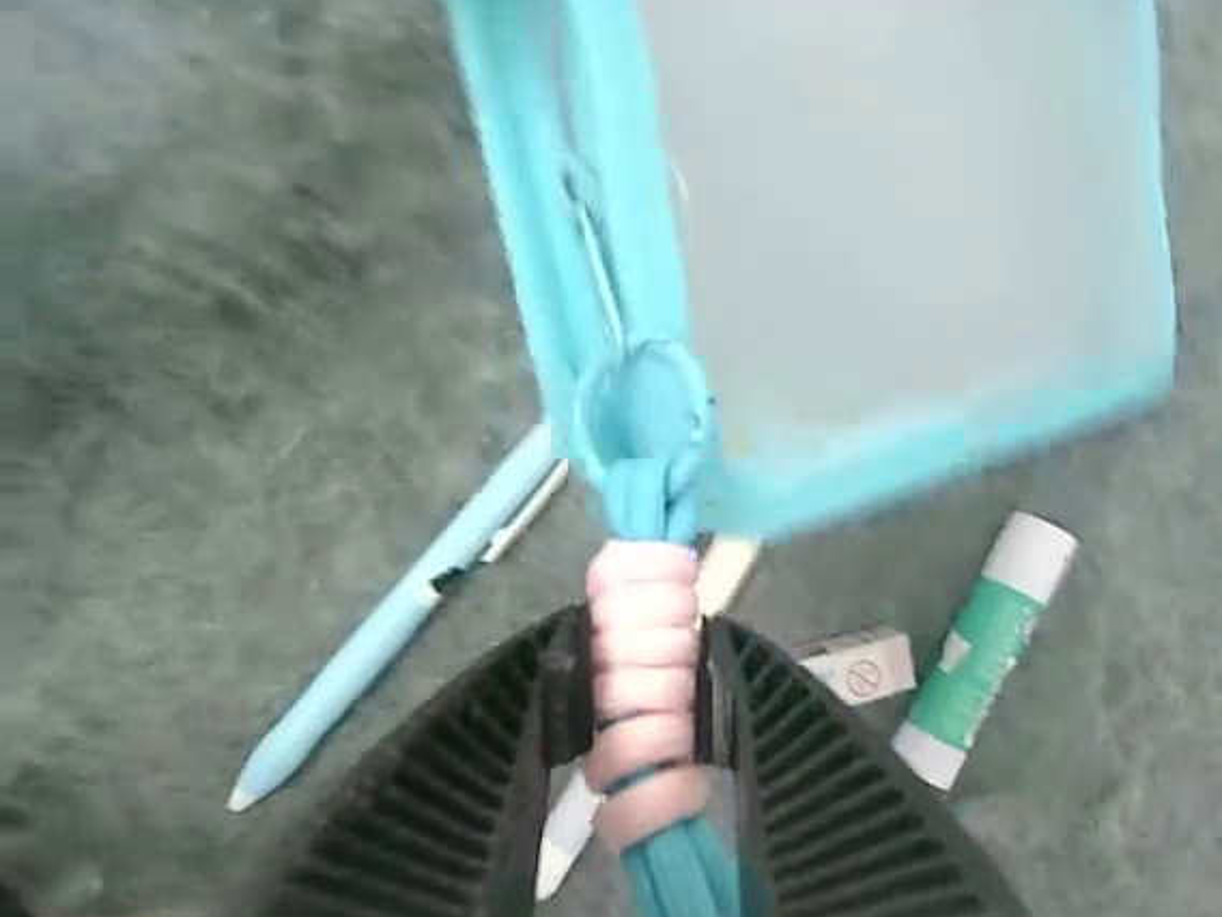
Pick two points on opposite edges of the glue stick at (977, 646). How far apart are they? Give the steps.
Actual span ≈ 2.0 cm
Endpoints: (949, 632), (1014, 665)
Span in the image = √((1014 − 949)² + (665 − 632)²) = 73 px
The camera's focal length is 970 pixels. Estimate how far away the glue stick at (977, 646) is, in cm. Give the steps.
Depth = focal length × actual span ÷ span in the image = 970 × 2.0 ÷ 73 = 26.6 cm
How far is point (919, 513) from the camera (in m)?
0.293
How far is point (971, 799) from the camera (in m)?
0.300
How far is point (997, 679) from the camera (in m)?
0.285
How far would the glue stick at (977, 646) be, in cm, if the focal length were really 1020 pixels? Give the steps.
Depth = focal length × actual span ÷ span in the image = 1020 × 2.0 ÷ 73 = 27.9 cm
